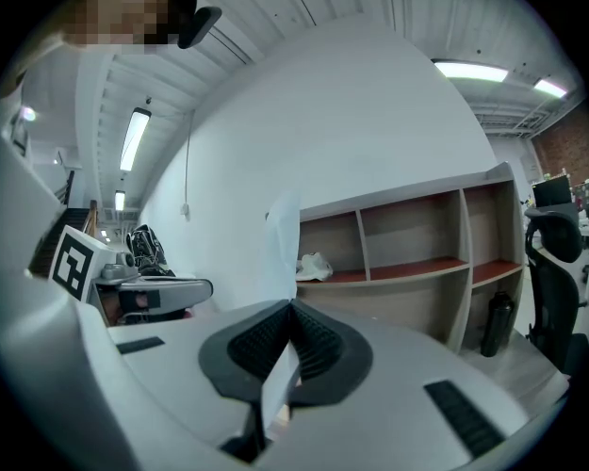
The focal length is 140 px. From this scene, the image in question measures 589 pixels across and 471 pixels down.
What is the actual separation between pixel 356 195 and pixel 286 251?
47.1 centimetres

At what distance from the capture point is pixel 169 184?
1390 mm

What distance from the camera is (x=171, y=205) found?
1.325 metres

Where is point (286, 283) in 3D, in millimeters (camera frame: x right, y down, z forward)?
(-7, 41, 120)

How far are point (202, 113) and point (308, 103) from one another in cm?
130.4

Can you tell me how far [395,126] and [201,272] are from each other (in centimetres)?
151.2

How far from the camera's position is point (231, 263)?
33.18 inches

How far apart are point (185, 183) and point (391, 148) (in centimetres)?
161.6

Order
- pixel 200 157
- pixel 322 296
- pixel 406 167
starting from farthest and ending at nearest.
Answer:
pixel 200 157, pixel 322 296, pixel 406 167

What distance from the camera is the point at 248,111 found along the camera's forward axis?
2.425 feet

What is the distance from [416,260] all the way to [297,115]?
0.825m

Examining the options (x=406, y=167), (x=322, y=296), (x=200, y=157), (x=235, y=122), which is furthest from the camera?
(x=200, y=157)

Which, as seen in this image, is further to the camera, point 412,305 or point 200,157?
point 200,157

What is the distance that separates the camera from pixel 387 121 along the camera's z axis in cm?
41.2

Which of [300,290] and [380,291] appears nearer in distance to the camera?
[380,291]

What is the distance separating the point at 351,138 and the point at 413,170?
0.886 feet

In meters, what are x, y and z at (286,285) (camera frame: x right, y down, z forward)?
(-0.007, 0.044, 0.119)

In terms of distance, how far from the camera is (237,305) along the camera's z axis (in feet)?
2.769

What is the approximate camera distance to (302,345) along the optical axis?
0.288ft

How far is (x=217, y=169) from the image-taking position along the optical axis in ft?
2.904

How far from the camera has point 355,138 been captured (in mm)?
479

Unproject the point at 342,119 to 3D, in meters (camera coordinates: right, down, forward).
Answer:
(0.210, -0.501, 0.493)

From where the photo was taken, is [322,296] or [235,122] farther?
[235,122]
